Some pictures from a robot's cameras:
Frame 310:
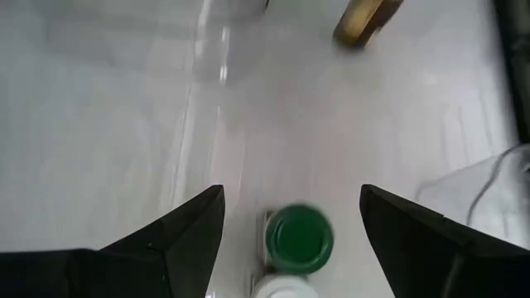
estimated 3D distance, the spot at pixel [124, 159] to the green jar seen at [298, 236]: 195 millimeters
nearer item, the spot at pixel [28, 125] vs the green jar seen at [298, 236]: The green jar seen at [298, 236]
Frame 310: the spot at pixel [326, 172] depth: 289 millimeters
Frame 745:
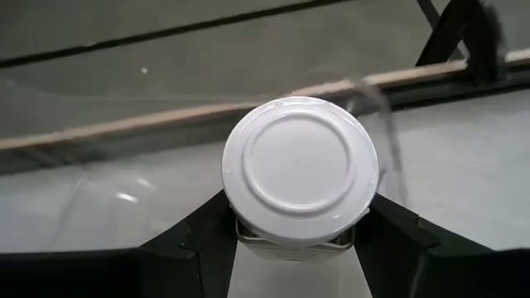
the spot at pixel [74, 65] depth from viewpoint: 1263 millimeters
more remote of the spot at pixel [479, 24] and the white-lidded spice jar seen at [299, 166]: The spot at pixel [479, 24]
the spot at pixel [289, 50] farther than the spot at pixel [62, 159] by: 921 millimeters
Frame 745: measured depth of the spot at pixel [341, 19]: 1234 millimeters
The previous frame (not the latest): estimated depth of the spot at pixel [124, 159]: 265 millimeters
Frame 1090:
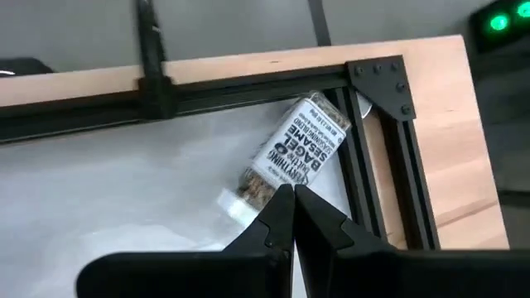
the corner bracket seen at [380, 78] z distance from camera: 234 millimeters
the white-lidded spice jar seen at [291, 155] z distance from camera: 183 millimeters
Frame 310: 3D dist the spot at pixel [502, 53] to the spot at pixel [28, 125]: 574 millimeters
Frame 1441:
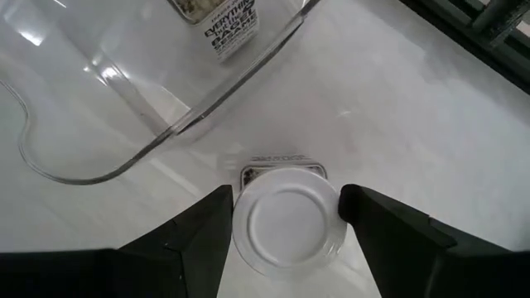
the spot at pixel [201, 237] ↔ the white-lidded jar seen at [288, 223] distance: 38 millimeters
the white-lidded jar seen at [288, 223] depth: 97 millimeters
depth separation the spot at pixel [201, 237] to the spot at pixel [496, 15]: 109 millimeters
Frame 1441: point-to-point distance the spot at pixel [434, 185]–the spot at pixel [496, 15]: 122 millimeters
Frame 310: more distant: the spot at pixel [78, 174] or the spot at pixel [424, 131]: The spot at pixel [424, 131]
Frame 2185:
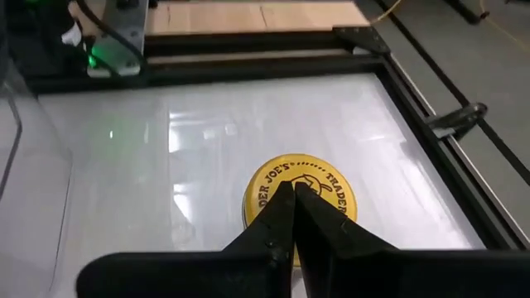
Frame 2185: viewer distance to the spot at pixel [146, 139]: 228 millimeters
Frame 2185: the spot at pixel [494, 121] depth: 1423 millimeters
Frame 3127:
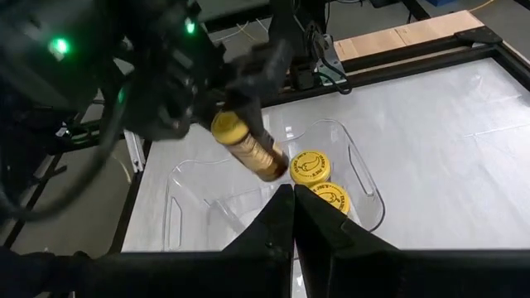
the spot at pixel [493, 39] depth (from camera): 515 millimeters
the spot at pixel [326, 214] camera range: 78 millimeters
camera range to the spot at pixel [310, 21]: 474 millimeters
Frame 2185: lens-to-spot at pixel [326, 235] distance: 65 millimeters
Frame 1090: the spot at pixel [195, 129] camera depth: 211 millimeters
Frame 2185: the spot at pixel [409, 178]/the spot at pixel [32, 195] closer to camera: The spot at pixel [32, 195]
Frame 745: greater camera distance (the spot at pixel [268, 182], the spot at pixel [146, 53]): The spot at pixel [146, 53]
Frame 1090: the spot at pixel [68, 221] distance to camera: 182 millimeters
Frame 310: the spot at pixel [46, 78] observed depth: 277 millimeters
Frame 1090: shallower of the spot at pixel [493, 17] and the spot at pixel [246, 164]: The spot at pixel [246, 164]
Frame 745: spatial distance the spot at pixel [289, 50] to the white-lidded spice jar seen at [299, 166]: 1191 millimeters
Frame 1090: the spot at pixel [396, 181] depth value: 251 millimeters
